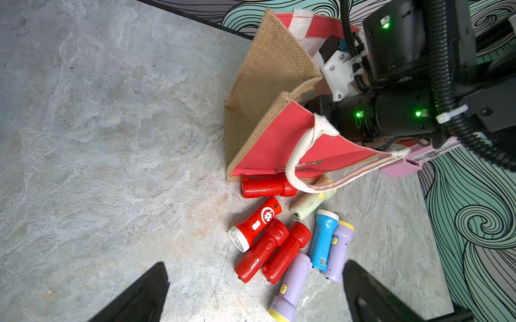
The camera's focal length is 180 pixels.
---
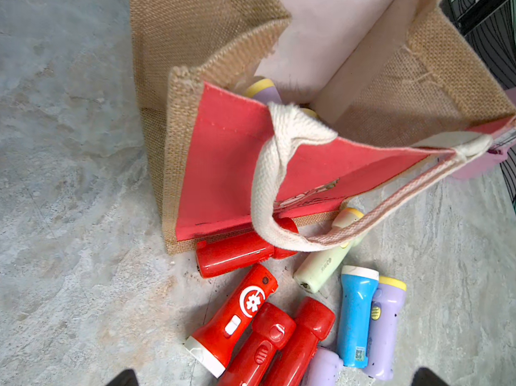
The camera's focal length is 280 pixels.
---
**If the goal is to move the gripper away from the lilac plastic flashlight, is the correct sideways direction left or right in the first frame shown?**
left

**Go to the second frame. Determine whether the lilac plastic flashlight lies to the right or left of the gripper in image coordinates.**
right

